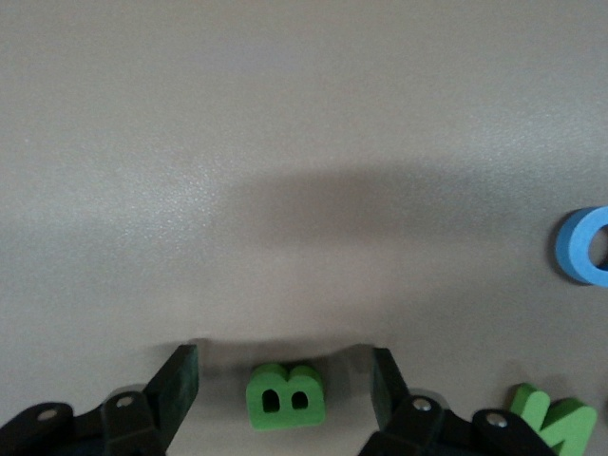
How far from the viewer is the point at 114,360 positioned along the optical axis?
15.3cm

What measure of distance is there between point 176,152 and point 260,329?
3.13 inches

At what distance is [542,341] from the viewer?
0.507 ft

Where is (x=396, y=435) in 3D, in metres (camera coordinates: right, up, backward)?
(0.022, -0.050, -0.090)

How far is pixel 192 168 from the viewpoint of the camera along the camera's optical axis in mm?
147

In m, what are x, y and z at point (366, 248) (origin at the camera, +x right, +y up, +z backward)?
(0.024, -0.007, -0.151)

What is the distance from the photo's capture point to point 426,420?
0.337ft

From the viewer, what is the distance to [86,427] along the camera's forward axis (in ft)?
0.341

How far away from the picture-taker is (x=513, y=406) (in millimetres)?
156

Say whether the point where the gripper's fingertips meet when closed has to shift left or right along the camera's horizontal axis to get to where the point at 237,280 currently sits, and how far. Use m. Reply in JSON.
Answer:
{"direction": "left", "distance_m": 0.018}

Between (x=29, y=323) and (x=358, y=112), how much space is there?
161 millimetres

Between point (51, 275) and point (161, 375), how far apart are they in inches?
2.64

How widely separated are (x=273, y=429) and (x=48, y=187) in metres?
0.137

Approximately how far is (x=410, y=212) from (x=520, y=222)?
4.6 centimetres

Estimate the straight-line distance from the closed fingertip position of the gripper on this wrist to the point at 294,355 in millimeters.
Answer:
16

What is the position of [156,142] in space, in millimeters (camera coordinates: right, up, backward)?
(-60, 36, -146)

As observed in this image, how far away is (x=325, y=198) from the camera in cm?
14.9

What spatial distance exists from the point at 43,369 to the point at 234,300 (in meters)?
0.086

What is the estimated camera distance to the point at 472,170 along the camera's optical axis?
0.487 ft

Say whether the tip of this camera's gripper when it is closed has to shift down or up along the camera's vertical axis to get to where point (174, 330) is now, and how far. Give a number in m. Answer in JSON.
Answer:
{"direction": "up", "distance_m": 0.021}

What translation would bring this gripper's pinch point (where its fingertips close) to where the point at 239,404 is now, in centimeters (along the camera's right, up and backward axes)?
(-1.8, -1.1, 0.9)

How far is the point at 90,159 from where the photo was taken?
0.481 ft
